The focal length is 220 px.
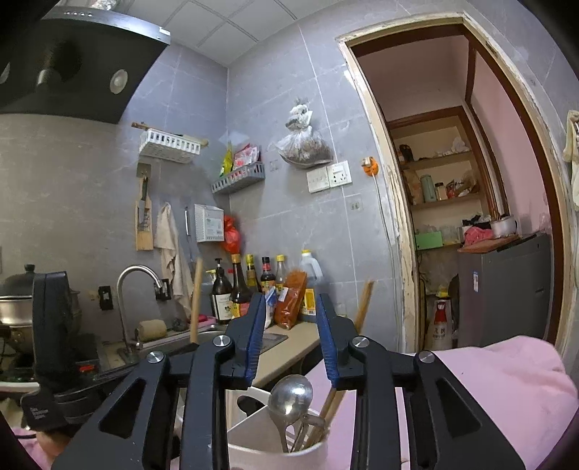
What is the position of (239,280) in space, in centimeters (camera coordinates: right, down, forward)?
(-17.4, 14.1, 78.9)

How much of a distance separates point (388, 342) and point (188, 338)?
69.9 centimetres

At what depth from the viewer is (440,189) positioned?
61.69 inches

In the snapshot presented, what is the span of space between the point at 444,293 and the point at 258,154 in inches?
66.30

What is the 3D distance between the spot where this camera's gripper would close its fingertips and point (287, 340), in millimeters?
515

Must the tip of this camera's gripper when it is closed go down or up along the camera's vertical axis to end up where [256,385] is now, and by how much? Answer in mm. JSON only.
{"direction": "down", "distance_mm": 238}

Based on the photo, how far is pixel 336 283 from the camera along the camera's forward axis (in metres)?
0.78

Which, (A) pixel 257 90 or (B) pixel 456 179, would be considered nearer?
(A) pixel 257 90

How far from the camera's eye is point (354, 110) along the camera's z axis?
72.1 centimetres

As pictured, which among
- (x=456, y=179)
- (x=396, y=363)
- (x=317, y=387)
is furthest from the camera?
(x=456, y=179)

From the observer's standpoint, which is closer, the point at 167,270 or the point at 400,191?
the point at 400,191

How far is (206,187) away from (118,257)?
1.731 ft

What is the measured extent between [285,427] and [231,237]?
0.89m

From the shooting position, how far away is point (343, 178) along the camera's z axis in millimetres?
751

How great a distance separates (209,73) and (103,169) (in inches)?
36.99

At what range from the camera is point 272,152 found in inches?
36.90

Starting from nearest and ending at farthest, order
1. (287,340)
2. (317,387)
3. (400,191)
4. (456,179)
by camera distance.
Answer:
(317,387), (287,340), (400,191), (456,179)

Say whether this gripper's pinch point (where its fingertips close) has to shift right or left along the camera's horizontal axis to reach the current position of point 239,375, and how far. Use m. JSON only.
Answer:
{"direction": "left", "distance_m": 0.017}

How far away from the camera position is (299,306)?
0.73 metres

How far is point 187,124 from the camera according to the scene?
91.3 cm

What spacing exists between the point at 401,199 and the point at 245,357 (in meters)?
0.72

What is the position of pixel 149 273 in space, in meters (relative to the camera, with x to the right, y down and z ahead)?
(-0.377, 0.087, 0.520)

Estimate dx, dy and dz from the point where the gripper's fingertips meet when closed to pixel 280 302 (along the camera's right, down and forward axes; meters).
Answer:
(-0.022, 0.171, 0.605)

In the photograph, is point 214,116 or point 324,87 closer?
point 324,87

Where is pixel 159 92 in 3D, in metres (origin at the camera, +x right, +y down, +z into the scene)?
(-0.622, -0.728, 0.766)

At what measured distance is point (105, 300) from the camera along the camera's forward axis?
20.20 inches

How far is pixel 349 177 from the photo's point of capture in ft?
2.43
